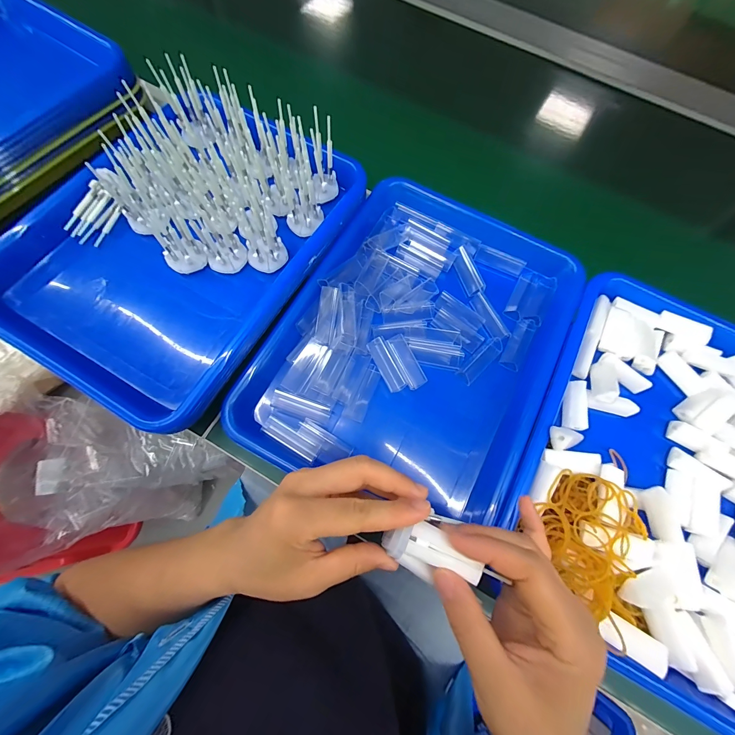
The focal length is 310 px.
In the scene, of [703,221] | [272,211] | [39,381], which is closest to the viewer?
[272,211]

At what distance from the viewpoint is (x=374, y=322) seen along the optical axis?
32.5 centimetres

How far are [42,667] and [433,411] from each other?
300 mm

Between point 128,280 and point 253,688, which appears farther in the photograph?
point 128,280

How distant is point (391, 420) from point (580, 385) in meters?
0.182

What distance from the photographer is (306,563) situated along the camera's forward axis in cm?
18.9

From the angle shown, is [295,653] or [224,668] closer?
[224,668]

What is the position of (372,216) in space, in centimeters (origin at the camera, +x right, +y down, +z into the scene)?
(0.6, -17.1, 35.2)

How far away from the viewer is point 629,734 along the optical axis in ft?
1.475

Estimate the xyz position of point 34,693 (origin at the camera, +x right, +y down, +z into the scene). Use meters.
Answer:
(-0.167, 0.164, 0.156)

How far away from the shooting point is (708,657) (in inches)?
8.84

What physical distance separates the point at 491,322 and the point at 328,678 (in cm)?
33.5

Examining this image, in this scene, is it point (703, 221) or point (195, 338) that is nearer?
point (195, 338)

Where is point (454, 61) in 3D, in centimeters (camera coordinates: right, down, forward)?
(36.3, -128.0, 130.2)

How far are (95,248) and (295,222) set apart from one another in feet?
0.673

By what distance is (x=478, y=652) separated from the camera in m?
0.163

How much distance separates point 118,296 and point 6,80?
52.5 cm

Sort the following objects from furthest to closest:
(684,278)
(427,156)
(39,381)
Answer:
1. (427,156)
2. (684,278)
3. (39,381)

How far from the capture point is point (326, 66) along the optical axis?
1.528 meters

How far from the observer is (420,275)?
1.106 feet

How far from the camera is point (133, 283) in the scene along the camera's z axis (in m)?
0.309

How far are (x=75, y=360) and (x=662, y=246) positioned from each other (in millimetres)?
1742

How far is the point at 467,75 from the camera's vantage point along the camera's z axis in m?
1.334
